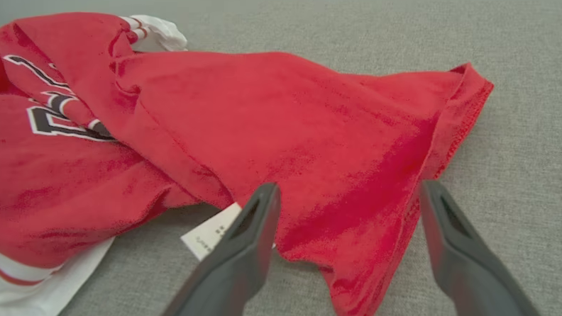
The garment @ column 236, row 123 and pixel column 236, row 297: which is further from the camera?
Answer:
Farther: the garment @ column 236, row 123
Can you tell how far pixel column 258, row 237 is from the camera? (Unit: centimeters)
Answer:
8.9 centimeters or so.
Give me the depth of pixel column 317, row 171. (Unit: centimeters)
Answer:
Somewhere near 16.4 centimeters.
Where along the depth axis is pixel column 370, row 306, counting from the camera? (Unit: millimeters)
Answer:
Looks like 135 millimeters.
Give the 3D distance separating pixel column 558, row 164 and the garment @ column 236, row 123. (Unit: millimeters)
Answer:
Best guess: 169 millimeters.
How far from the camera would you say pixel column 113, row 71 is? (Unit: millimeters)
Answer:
Estimated at 220 millimeters.
